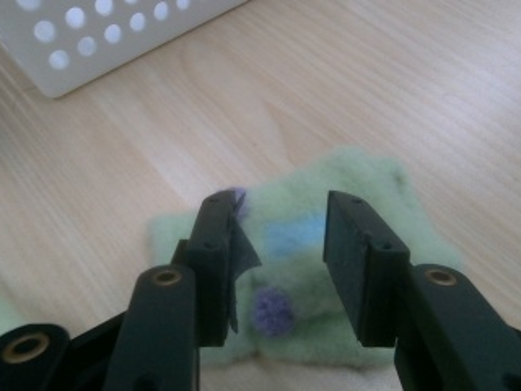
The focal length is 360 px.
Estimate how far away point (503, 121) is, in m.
0.192
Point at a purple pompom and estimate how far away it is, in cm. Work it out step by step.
Location: (271, 311)
Edges: (273, 287), (273, 336)
Span in pixels = 336 − 287 = 49 px
Actual span ≈ 1.6 cm
Distance = focal length × actual span ÷ span in pixels = 360 × 1.6 ÷ 49 = 11.8 cm
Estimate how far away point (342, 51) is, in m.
0.215
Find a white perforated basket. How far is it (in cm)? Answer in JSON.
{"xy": [67, 38], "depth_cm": 16.6}
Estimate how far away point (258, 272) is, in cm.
12.3
